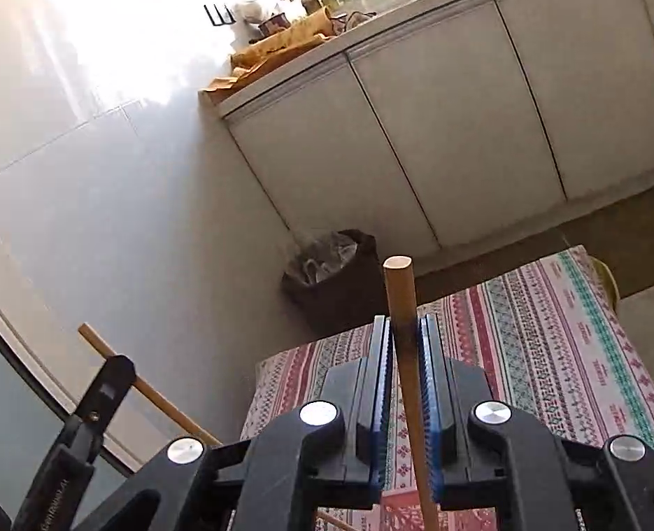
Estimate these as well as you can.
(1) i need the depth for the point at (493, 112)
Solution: roughly 102.8 cm
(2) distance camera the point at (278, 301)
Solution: roughly 117.9 cm
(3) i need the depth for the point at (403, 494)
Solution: roughly 36.9 cm
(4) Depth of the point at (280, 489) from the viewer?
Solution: roughly 6.6 cm
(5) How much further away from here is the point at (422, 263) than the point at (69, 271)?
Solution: roughly 70.9 cm
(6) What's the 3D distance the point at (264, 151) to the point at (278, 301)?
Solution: roughly 43.4 cm
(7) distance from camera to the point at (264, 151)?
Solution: roughly 122.7 cm
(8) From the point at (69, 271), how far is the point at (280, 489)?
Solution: roughly 70.8 cm
